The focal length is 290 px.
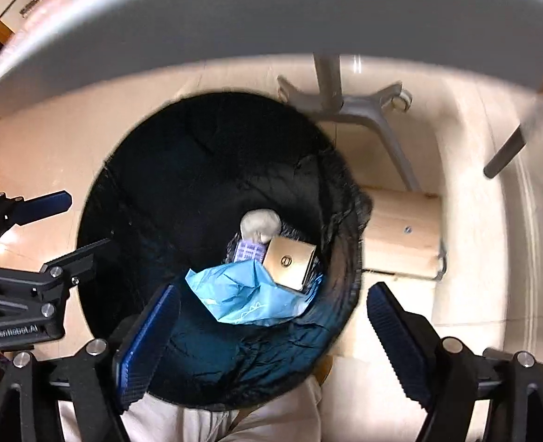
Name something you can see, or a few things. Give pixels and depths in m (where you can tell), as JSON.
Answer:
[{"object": "blue bag", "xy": [242, 294]}, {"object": "wooden board", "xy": [401, 233], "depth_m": 0.383}, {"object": "bin", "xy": [177, 182]}]

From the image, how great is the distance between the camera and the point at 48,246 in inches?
41.56

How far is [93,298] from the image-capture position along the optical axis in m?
0.186

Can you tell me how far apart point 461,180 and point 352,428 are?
81.8 centimetres

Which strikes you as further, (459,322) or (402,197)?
(459,322)

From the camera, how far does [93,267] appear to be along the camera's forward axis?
13.6cm

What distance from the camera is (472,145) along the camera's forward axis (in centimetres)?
77.3

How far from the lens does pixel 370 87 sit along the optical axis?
90.5 cm

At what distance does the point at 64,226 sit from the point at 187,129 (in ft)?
3.954

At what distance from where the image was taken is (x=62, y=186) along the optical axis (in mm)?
1116

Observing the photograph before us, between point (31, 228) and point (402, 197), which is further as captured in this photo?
point (31, 228)

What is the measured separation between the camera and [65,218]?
1.064 metres

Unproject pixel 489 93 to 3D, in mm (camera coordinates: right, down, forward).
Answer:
(848, -496, 794)

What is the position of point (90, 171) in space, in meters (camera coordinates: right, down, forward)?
(-0.808, -0.216, 1.080)

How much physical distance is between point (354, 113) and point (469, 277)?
58.1 centimetres

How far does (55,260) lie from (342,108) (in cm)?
73.5

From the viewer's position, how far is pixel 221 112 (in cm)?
22.1
